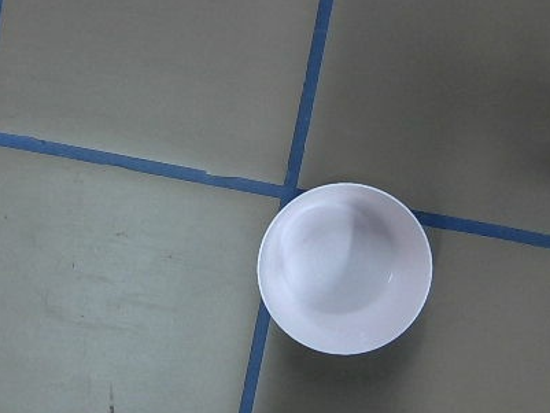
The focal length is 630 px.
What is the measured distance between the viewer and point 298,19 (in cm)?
46.4

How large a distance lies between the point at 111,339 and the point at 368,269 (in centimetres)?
20.4

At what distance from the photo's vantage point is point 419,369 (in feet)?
1.61

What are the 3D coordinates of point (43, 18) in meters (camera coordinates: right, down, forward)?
(-0.172, -0.140, 0.462)

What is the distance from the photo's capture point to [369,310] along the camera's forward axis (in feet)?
1.56

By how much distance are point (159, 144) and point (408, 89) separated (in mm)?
188

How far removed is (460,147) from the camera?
47.4 cm

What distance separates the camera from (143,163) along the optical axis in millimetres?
473

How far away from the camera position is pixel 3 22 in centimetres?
46.2

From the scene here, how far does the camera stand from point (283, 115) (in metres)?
0.47

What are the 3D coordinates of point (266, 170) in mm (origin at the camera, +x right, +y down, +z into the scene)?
(-6, -27, 475)

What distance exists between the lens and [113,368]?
488mm

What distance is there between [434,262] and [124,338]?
243 millimetres

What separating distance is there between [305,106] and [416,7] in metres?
0.11

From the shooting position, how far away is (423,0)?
1.522 ft

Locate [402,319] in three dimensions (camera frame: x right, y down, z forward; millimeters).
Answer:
(91, 80, 458)

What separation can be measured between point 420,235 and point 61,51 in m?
0.29

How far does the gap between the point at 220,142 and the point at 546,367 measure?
11.77 inches
